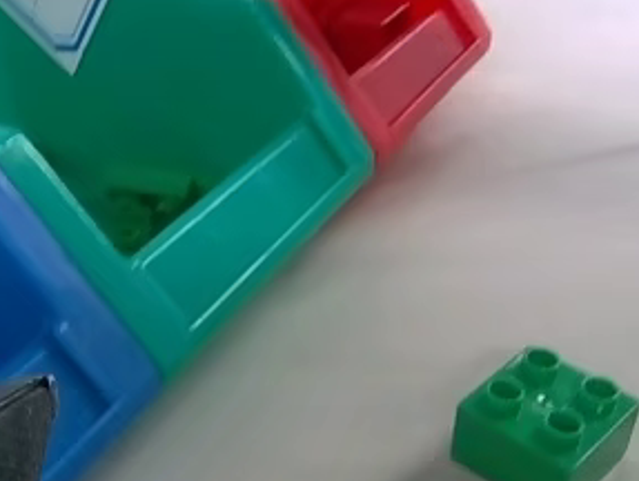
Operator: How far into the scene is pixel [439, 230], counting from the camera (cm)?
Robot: Approximately 30.4 centimeters.
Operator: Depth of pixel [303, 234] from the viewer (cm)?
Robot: Approximately 25.4 centimeters.
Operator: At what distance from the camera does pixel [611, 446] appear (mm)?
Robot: Approximately 210 millimeters.
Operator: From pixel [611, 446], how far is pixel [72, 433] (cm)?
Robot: Approximately 12.6 centimeters.
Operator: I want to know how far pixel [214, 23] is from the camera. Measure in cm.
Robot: Approximately 28.9 centimeters.
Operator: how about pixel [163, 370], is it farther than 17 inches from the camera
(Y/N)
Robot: N.
